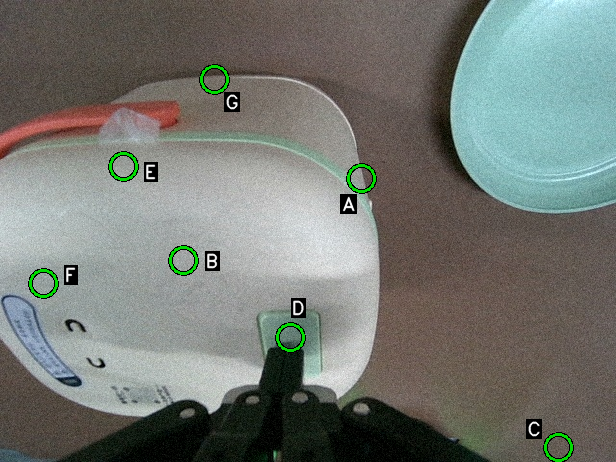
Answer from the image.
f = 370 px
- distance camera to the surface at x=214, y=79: 246 mm
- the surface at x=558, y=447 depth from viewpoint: 556 mm
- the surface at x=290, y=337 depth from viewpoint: 157 mm
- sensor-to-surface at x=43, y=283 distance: 145 mm
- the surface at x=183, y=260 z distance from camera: 137 mm
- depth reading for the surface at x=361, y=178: 186 mm
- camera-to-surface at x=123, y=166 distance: 132 mm
